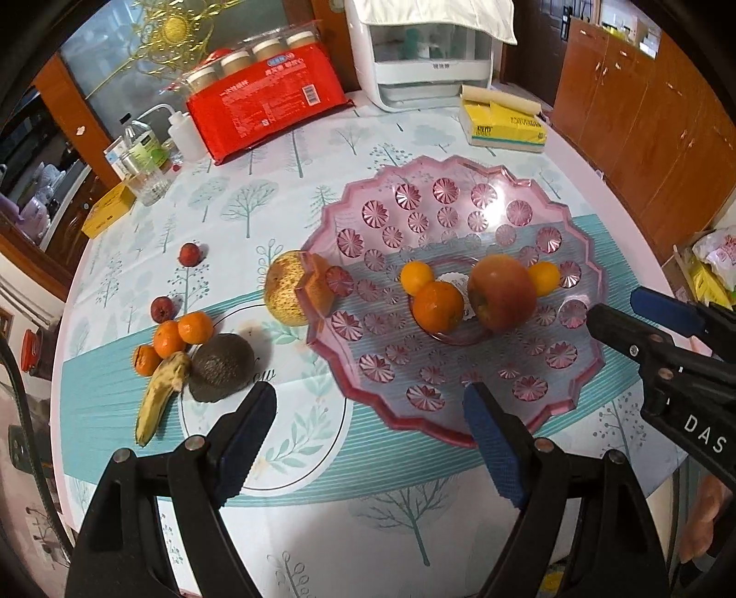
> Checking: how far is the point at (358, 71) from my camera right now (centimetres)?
41.4 centimetres.
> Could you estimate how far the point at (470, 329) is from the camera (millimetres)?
255 millimetres.
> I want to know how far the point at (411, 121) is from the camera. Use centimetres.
42.3 centimetres.
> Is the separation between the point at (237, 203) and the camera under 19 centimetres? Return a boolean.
False
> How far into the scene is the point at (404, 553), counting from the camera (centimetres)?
17.8 centimetres.
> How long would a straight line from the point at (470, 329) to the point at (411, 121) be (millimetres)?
397 millimetres.
